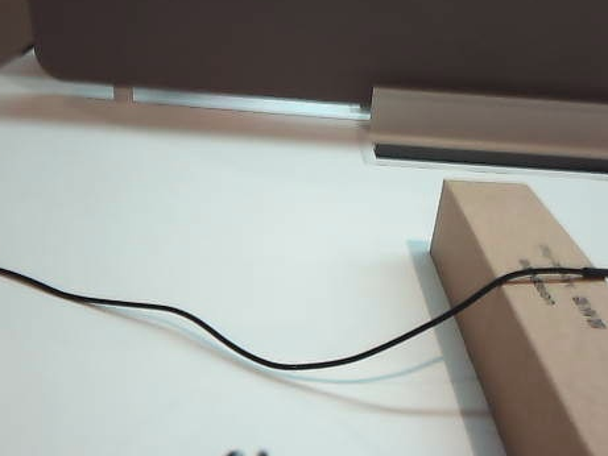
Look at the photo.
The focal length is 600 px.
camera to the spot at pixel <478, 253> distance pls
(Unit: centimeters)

The range from the camera to the spot at pixel <478, 253> is 37.3 cm.

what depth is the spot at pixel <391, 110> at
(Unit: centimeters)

The camera is separated from the spot at pixel <391, 110> by 73.4 cm.

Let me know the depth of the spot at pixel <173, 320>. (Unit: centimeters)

In this image, the depth of the spot at pixel <173, 320> is roughly 38.5 cm.

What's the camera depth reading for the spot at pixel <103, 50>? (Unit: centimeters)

The distance between the lens and the spot at pixel <103, 50> is 73.5 cm.

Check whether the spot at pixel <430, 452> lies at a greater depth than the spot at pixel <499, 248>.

Nope

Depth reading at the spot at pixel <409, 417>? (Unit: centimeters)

The spot at pixel <409, 417> appears at a camera distance of 32.7 cm.

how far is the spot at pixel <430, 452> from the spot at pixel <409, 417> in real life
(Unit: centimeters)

The real-world distance between the spot at pixel <409, 417> and the spot at pixel <430, 452> is approximately 2.5 cm.

